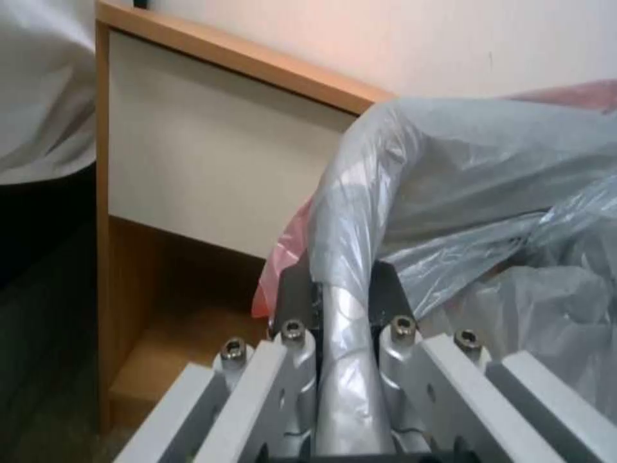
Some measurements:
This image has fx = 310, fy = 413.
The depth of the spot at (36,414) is 453 mm.
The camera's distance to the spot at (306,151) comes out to 345 mm.
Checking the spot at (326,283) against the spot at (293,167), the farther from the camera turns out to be the spot at (293,167).
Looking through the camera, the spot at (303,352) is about 98 mm away.
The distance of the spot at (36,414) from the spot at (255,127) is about 455 mm.
